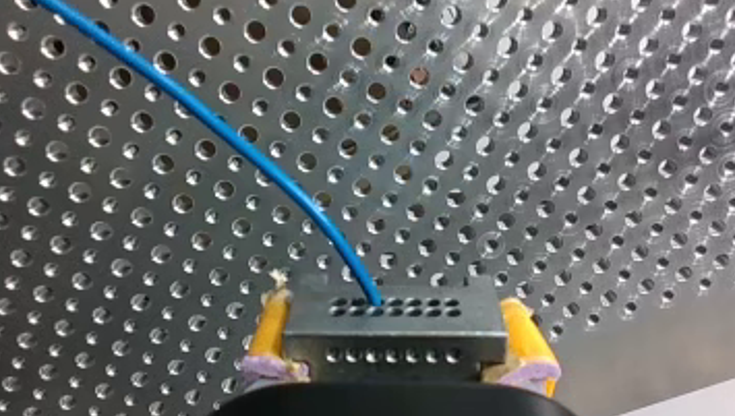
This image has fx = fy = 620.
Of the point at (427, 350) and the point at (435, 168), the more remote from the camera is the point at (435, 168).
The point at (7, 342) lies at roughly 31.0 centimeters from the camera.
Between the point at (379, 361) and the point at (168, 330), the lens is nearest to the point at (379, 361).
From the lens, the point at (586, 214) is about 30.2 centimeters away.
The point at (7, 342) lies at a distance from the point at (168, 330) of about 7.7 centimeters.
